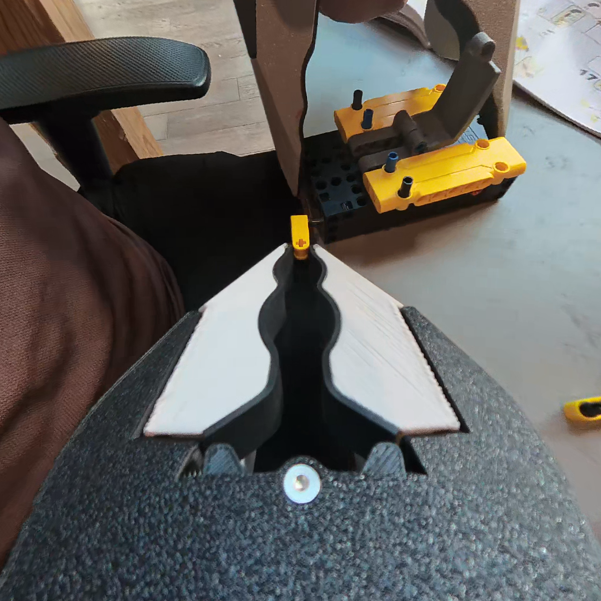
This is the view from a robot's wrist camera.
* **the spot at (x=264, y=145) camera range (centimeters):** 116
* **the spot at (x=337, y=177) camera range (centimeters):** 16
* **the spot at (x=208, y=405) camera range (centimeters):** 7
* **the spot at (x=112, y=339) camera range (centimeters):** 19
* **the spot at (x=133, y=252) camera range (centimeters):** 24
